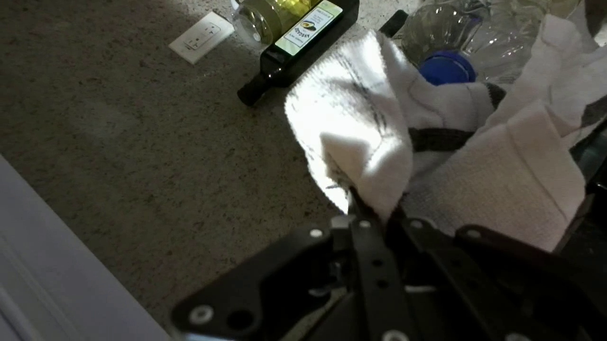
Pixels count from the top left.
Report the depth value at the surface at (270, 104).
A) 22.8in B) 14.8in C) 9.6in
A) 22.8in

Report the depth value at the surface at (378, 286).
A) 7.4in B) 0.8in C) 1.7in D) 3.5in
D) 3.5in

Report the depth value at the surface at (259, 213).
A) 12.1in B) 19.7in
B) 19.7in

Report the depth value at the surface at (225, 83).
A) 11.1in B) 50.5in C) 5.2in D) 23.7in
D) 23.7in

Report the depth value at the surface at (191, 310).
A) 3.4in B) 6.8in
A) 3.4in

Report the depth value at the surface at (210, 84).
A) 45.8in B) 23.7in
B) 23.7in

